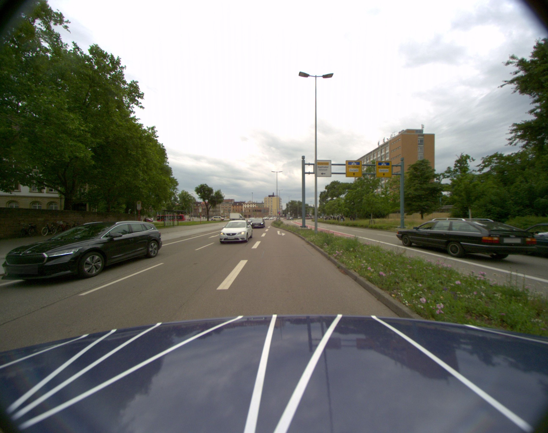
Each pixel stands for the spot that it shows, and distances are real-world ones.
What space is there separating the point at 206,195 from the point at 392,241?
50144mm

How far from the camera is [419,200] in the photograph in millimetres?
32469

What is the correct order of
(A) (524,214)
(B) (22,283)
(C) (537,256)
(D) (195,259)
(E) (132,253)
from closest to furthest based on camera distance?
(B) (22,283) → (C) (537,256) → (E) (132,253) → (D) (195,259) → (A) (524,214)

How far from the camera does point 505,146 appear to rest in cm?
1590

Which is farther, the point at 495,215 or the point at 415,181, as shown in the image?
the point at 415,181

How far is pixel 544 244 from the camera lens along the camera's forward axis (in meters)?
5.20

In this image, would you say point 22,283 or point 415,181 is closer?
point 22,283

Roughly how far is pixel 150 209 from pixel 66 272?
185 ft

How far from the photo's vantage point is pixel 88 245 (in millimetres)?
5666

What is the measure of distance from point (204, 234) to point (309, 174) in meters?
12.8

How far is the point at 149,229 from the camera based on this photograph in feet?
27.8

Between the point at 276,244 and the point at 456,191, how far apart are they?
13300mm

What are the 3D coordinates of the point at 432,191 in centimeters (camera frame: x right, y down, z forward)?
(2752, -467, 3358)

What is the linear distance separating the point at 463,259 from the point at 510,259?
2.06 metres

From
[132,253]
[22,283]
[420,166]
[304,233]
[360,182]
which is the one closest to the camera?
[22,283]

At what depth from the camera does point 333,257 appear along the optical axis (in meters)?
6.95

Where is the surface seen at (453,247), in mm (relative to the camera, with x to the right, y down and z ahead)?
(6533, 1063, 7062)

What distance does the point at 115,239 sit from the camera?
6337 millimetres

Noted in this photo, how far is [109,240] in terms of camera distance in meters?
6.84

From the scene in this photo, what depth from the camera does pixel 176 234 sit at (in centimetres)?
2131

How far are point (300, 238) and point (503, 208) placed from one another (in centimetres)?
2125

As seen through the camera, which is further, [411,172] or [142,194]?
[411,172]

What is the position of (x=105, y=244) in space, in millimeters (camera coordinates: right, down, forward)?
(-5291, 810, 6014)
